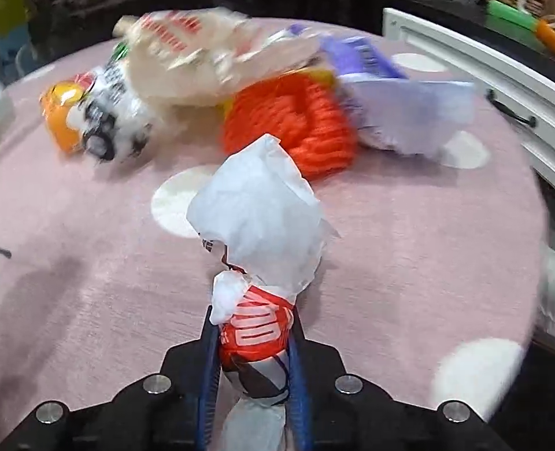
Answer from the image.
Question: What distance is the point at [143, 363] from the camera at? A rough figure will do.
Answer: approximately 14 cm

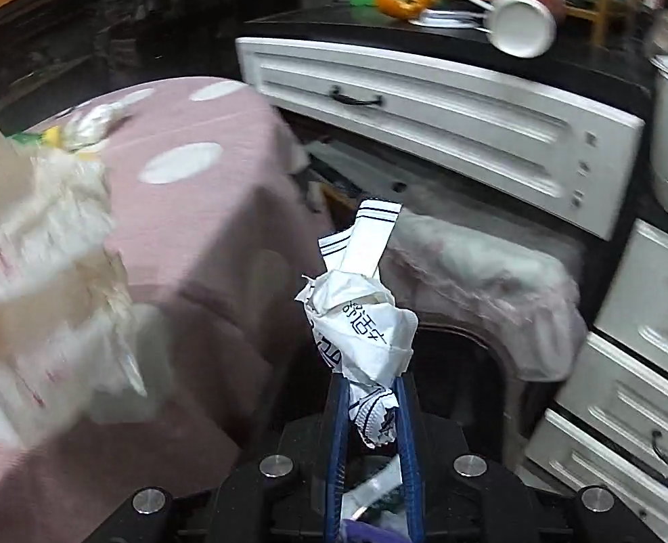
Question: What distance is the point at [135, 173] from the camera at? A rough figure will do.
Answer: approximately 33 cm

